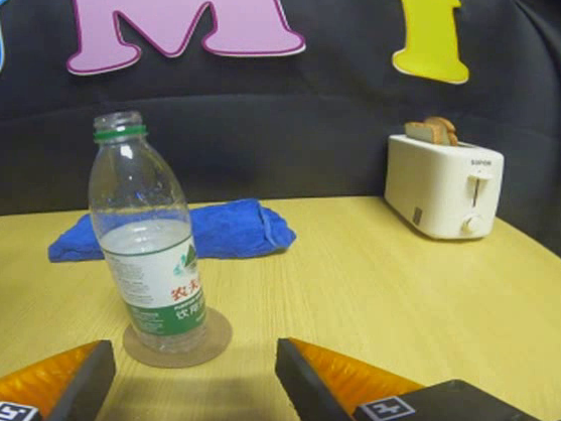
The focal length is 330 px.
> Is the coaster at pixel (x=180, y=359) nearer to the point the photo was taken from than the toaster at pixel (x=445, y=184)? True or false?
true
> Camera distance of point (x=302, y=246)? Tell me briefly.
About 17.3 in from the camera.
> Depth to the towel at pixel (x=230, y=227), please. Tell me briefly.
17.9 in or so.
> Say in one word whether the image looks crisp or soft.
Soft
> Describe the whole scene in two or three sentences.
A clear plastic bottle with a white and green label stands on a round brown coaster on a light wooden table, with a crumpled blue cloth behind it. A white toaster holding bread sits at the right, and a dark backdrop with colourful cut-out letters hangs behind. The orange and black fingers of a gripper show along the bottom edge.
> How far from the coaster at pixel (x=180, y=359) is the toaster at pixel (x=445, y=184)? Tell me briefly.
Somewhere around 15.9 in.
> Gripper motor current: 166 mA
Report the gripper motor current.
166 mA
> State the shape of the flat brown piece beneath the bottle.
It is a flat, round disc.
